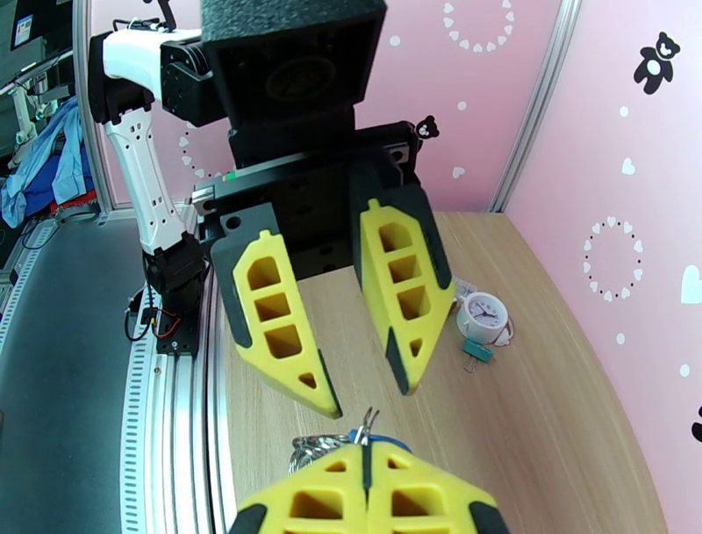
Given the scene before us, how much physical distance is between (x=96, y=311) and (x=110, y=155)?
0.36m

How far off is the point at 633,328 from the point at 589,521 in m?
0.37

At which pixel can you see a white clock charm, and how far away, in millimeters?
(481,316), 626 millimeters

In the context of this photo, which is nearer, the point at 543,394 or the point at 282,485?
the point at 282,485

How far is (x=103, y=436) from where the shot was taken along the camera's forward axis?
0.38m

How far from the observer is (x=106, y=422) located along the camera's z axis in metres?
0.39

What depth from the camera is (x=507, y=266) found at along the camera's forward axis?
789mm

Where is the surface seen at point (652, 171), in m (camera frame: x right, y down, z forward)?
(0.543, -0.197, 0.499)

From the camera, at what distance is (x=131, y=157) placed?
36.7 cm

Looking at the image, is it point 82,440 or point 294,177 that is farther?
point 82,440

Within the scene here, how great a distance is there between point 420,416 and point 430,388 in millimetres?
52

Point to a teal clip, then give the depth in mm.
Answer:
(476, 349), 597 mm

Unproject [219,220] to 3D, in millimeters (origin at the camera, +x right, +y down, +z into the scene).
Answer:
(-57, -22, 137)

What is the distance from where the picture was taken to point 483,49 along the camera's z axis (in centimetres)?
67.9

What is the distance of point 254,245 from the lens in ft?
0.41

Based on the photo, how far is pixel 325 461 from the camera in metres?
0.08

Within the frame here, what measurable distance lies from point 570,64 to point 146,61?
874mm

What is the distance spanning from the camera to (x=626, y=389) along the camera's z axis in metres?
0.56

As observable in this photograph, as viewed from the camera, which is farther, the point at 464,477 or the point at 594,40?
the point at 594,40
